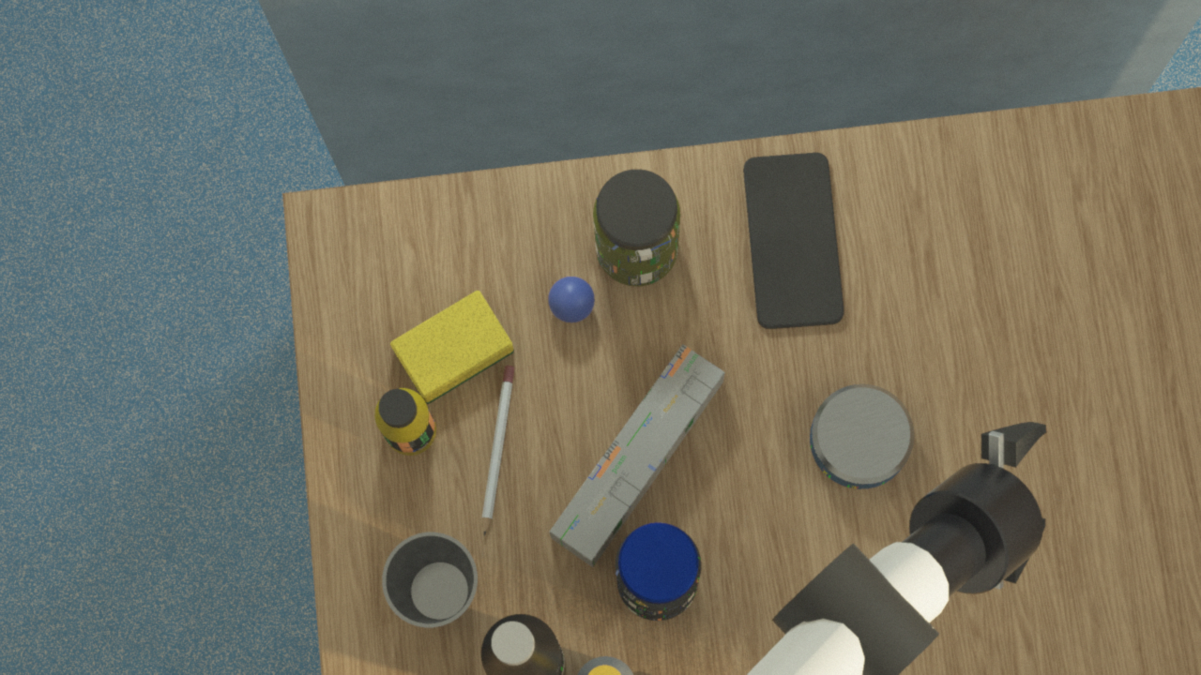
1. I'd like to know the width of the sponge @ (452, 347).
A: 0.13 m
B: 0.06 m
B: 0.06 m
2. In person, which is bigger, the sponge @ (452, 347) or the phone?
A: the sponge
B: the phone
B: the phone
3. Find the true width of the phone.
A: 0.15 m
B: 0.65 m
C: 0.31 m
D: 0.07 m
D: 0.07 m
4. Give your best guess for how wide the jar @ (658, 571) is.
A: 0.11 m
B: 0.07 m
C: 0.04 m
B: 0.07 m
5. What is the distance between the cup @ (430, 579) and the jar @ (658, 571), measured point to point?
A: 0.22 m
B: 0.13 m
A: 0.22 m
6. How much distance separates the camera from the jar @ (658, 571)?
A: 0.85 m
B: 2.86 m
C: 1.56 m
C: 1.56 m
